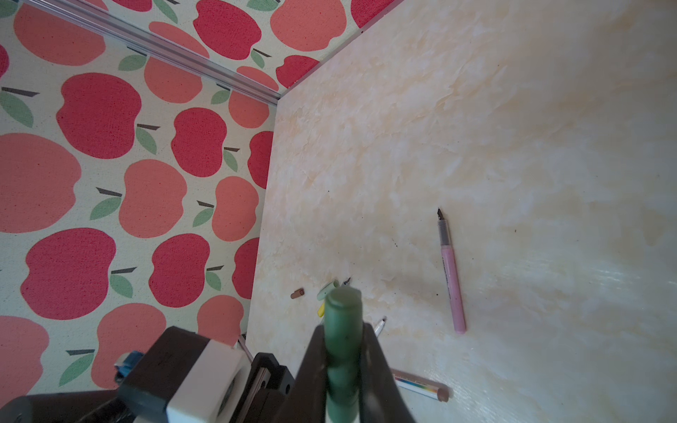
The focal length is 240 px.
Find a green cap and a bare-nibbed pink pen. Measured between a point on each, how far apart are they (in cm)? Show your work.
Green cap: pixel (342, 311), depth ~ 7.0 cm
Bare-nibbed pink pen: pixel (452, 285), depth ~ 24.9 cm
Offset across the image ~ 12.7 cm
Depth offset = 24.9 - 7.0 = 17.9 cm
Straight-line distance = sqrt(offset across the image**2 + depth offset**2) = sqrt(12.7**2 + 17.9**2) = 21.9 cm
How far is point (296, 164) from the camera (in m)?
0.596
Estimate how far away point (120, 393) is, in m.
0.103
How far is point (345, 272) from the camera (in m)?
0.397
